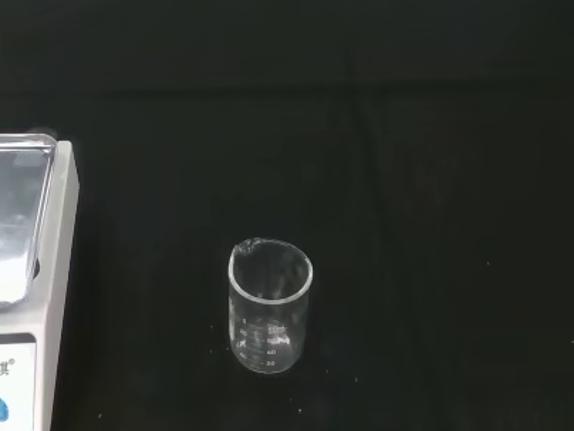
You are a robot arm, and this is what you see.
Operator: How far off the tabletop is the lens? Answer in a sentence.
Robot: The lens's height over the tabletop is 0.497 meters.
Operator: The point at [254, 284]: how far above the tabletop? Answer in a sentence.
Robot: Relative to the tabletop, the height of the point at [254, 284] is 0.041 meters.
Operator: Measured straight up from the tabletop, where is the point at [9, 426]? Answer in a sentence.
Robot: Relative to the tabletop, the height of the point at [9, 426] is 0.027 meters.
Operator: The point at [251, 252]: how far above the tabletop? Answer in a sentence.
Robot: Relative to the tabletop, the height of the point at [251, 252] is 0.065 meters.
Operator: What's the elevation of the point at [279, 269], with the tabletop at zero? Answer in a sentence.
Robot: The point at [279, 269] is 0.054 meters above the tabletop.
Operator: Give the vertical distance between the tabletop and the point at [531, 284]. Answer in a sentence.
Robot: Relative to the tabletop, the height of the point at [531, 284] is 0.000 meters.
